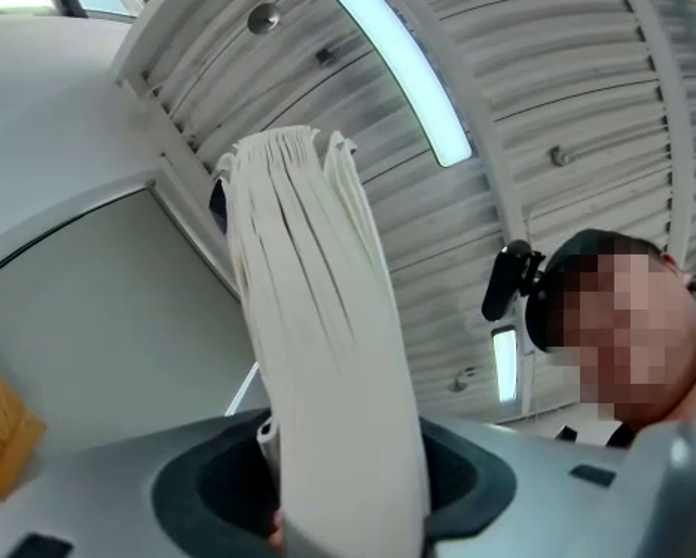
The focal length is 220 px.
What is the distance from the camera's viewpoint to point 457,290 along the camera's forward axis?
1608mm

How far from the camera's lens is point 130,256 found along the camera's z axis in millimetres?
1076

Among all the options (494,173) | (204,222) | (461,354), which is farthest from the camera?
(461,354)

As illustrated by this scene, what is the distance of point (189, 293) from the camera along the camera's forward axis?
1.363 meters

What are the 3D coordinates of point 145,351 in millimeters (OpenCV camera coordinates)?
(-1180, 401, 976)

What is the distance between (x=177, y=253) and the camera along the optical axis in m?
1.387

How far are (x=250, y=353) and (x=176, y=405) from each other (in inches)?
27.32

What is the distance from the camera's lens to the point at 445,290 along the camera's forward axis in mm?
1634

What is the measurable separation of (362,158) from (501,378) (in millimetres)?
1924

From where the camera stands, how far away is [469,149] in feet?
2.921

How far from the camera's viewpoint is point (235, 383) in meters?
1.422

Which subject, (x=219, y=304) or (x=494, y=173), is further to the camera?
(x=219, y=304)

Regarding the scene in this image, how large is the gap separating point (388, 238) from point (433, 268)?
38.7cm

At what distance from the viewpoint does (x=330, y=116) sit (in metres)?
1.208

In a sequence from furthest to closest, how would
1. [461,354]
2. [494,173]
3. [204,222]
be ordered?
[461,354]
[204,222]
[494,173]

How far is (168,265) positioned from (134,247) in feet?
0.859

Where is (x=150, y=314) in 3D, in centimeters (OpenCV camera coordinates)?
(-121.0, 19.6, 108.6)

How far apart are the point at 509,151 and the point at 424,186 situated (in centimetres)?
58.8

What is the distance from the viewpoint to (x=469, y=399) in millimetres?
2212

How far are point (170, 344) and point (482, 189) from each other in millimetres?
2148

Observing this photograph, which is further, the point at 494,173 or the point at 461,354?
the point at 461,354

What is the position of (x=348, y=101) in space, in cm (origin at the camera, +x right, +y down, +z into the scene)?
(1.6, -103.6, 114.8)

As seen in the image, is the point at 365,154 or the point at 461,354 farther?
the point at 461,354
